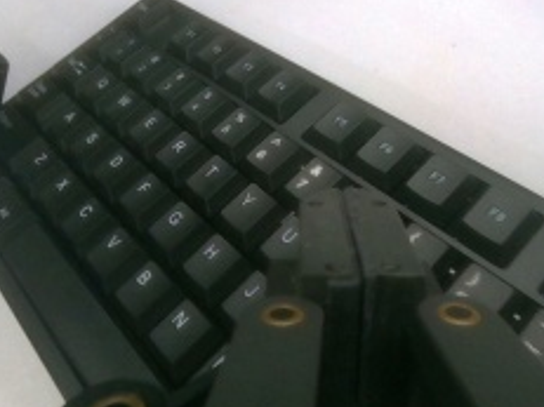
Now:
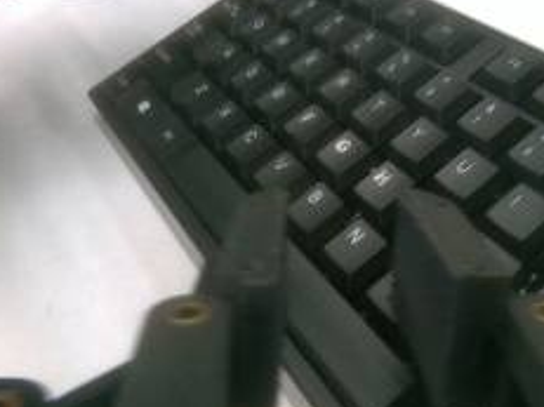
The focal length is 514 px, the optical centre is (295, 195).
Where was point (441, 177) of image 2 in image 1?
[266, 248]
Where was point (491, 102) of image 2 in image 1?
[316, 164]
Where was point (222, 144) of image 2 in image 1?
[58, 221]
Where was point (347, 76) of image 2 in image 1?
[184, 139]
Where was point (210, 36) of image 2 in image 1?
[54, 97]
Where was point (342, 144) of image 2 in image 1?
[174, 216]
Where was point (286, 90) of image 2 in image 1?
[124, 157]
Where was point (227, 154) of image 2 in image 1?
[61, 232]
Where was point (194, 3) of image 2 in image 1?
[51, 53]
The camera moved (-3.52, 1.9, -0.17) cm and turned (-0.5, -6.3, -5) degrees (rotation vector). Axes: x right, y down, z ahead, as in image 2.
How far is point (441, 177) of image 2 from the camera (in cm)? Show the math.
Same point in image 1: (266, 248)
Lens distortion: small
Corrected for the turn = (266, 248) rotated by (0.5, 6.3, 5) degrees = (318, 243)
Disparity in x = 318 − 441 = -123 px
Pixels from centre = 318 − 295 = 23 px
Depth = (focal length × move right − pixels from centre × move ahead) ÷ disparity = (514 × (-3.52) − 23 × (-0.17)) ÷ (-123) = (-1809.28 − (-3.91)) ÷ (-123) = -1805.37 ÷ (-123) = 14.7 cm
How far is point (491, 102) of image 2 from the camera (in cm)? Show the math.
Same point in image 1: (316, 164)
Lens distortion: small
Corrected for the turn = (316, 164) rotated by (0.5, 6.3, 5) degrees = (376, 164)
Disparity in x = 376 − 491 = -115 px
Pixels from centre = 376 − 295 = 81 px
Depth = (focal length × move right − pixels from centre × move ahead) ÷ disparity = (514 × (-3.52) − 81 × (-0.17)) ÷ (-115) = (-1809.28 − (-13.77)) ÷ (-115) = -1795.51 ÷ (-115) = 15.6 cm
